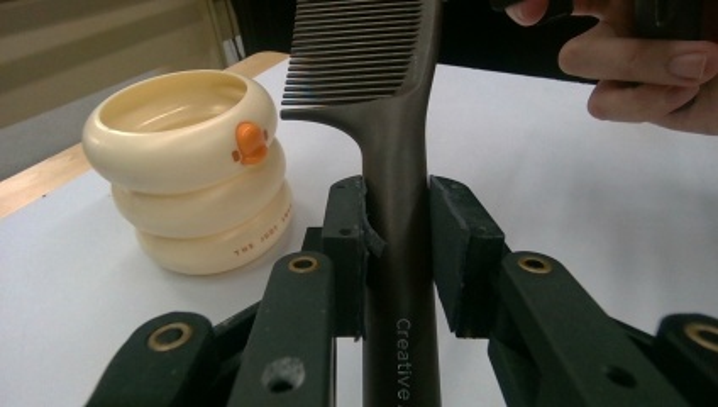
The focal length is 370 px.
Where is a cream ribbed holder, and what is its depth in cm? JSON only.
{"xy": [183, 148], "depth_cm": 17.6}
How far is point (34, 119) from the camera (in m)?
1.191
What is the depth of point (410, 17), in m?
0.111
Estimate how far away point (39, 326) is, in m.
0.212
